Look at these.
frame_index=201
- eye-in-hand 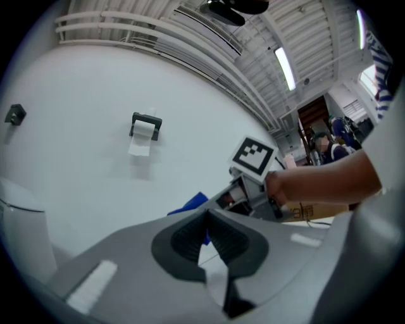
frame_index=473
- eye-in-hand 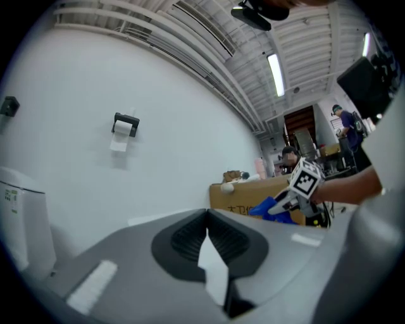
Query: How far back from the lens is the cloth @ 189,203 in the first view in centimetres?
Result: About 19.0 centimeters from the camera.
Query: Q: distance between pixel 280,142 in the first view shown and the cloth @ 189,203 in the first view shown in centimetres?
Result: They're about 546.1 centimeters apart.
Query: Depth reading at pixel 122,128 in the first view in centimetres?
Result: 44.6 centimeters, roughly.
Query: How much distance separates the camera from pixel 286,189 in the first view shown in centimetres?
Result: 12.4 centimeters, roughly.
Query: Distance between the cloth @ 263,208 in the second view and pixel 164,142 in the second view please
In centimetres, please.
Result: approx 80.7 centimeters
